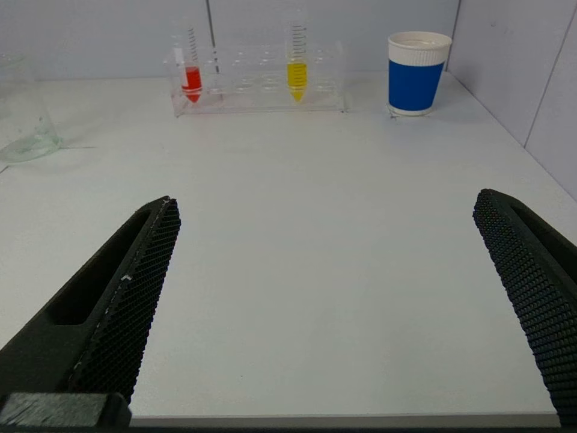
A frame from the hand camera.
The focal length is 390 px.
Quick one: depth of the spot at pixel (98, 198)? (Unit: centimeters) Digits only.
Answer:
39.4
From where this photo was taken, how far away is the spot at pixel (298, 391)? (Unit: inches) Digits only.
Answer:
8.9
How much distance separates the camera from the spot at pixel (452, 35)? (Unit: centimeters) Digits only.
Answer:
64.3
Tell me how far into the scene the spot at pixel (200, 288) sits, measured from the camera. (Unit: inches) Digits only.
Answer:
11.5
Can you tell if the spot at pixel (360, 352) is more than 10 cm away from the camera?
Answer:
Yes
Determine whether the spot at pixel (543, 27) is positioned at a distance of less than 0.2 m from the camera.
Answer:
No
